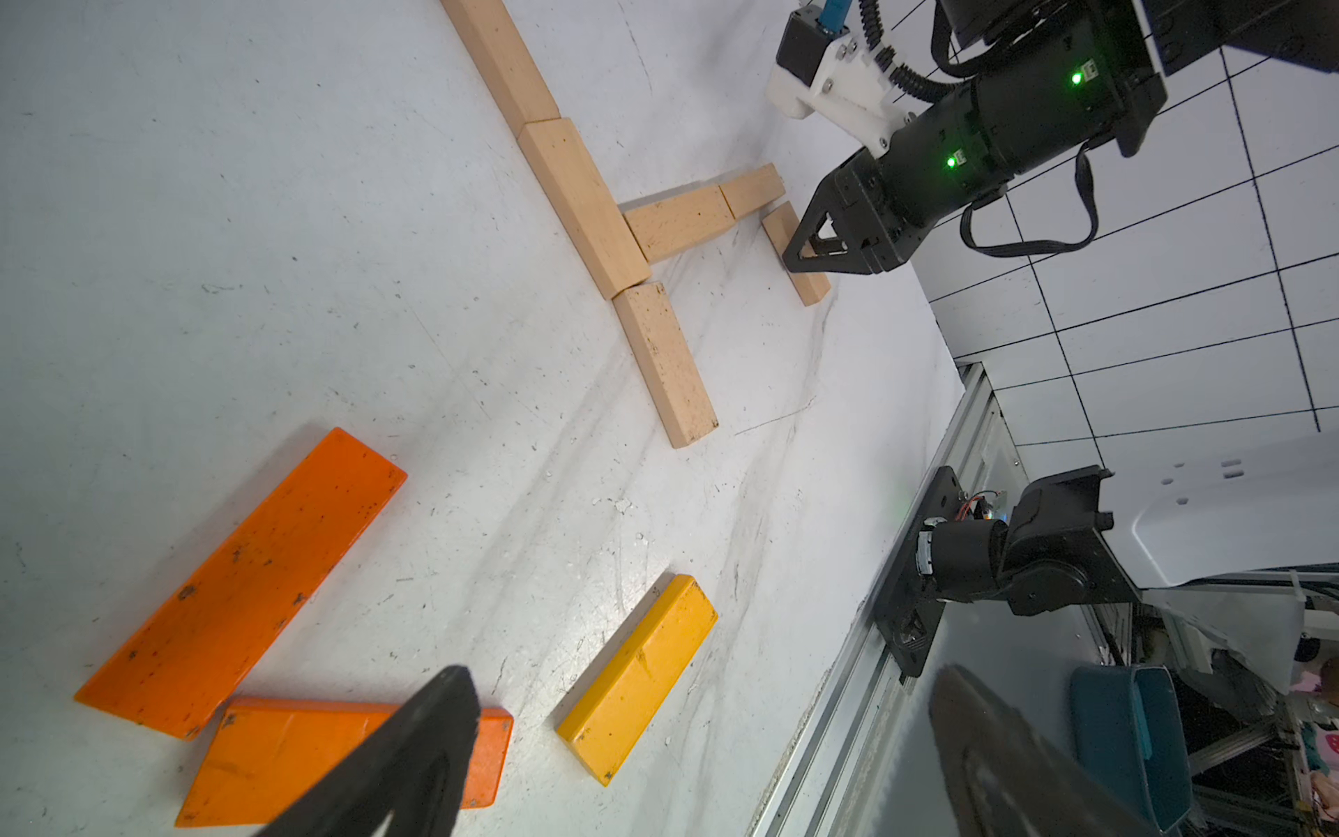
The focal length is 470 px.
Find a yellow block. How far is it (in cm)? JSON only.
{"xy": [611, 716], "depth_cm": 21.0}
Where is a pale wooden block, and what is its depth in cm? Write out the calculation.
Location: (644, 309)
Opposite edges: (635, 287), (697, 439)
Size in the image = √((697 − 635)² + (439 − 287)²) = 164 px
Physical size ≈ 8.8 cm
Depth = focal length × physical size ÷ size in the image = 470 × 8.8 ÷ 164 = 25.2 cm
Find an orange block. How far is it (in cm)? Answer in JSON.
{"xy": [174, 672], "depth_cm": 13.4}
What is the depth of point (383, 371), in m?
0.190
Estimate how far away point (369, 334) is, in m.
0.189
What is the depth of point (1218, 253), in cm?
43.1
